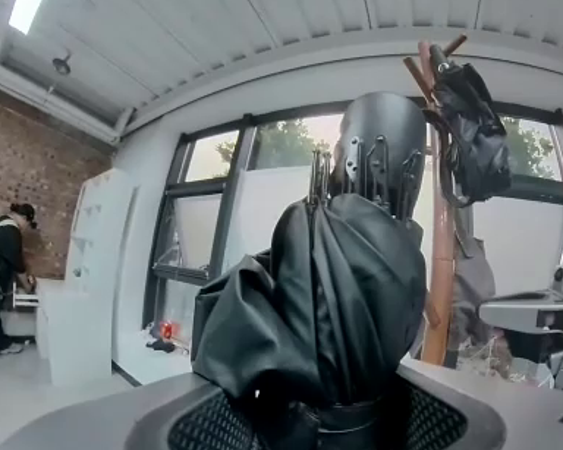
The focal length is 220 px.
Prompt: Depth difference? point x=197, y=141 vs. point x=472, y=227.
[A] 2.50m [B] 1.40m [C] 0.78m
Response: B

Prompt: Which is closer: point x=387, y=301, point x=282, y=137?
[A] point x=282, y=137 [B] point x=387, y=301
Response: B

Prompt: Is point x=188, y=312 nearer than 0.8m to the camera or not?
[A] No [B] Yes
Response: A

